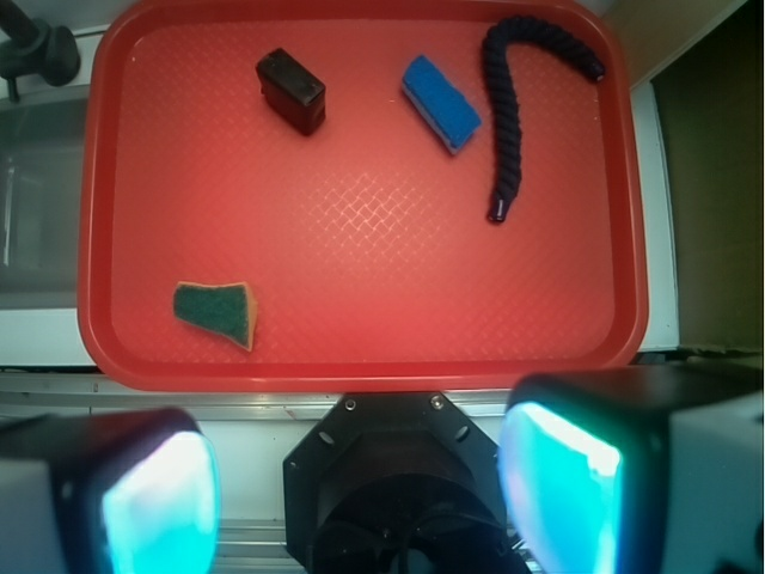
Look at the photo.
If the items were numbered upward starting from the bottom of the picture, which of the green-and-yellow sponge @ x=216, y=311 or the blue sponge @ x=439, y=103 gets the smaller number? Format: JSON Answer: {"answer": "the green-and-yellow sponge"}
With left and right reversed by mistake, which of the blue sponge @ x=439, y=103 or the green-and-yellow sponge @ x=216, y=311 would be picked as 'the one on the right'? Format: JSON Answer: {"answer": "the green-and-yellow sponge"}
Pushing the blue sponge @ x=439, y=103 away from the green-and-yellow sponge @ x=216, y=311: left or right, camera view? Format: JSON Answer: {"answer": "right"}
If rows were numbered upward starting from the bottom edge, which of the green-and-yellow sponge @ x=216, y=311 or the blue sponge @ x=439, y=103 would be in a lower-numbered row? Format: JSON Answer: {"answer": "the green-and-yellow sponge"}
